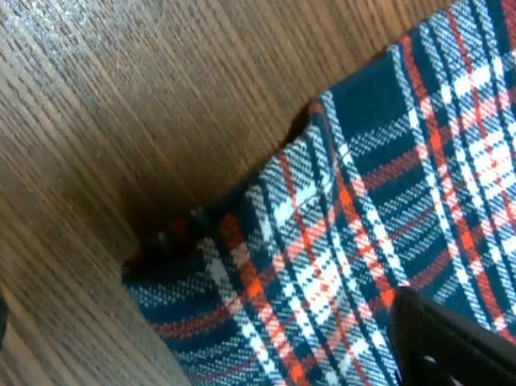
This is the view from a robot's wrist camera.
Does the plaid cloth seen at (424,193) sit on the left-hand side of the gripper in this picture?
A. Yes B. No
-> B.
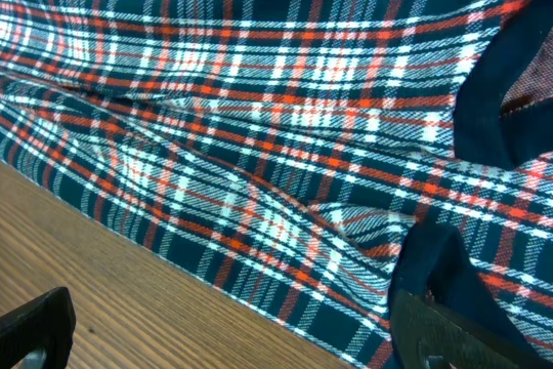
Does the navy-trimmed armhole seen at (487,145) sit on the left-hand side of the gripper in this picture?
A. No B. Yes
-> A.
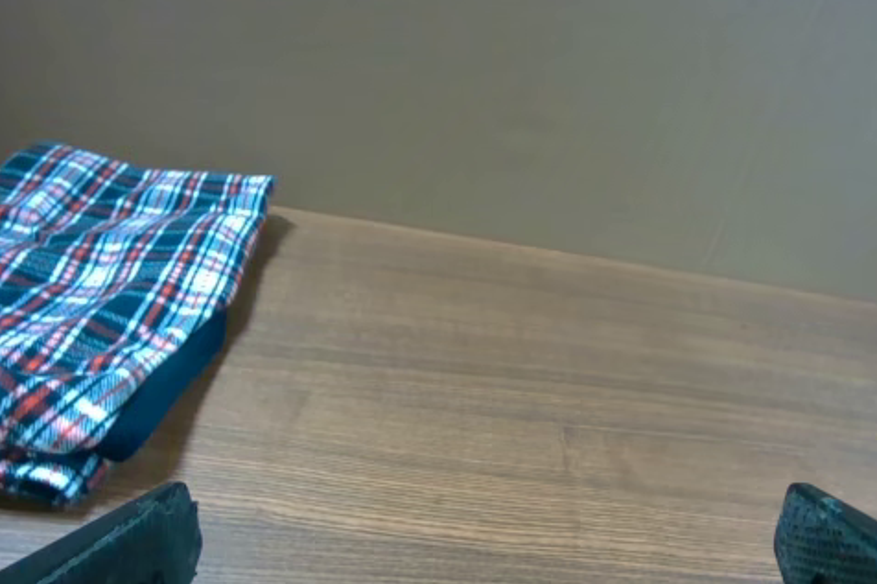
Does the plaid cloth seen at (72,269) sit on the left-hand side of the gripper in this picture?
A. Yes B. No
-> A.
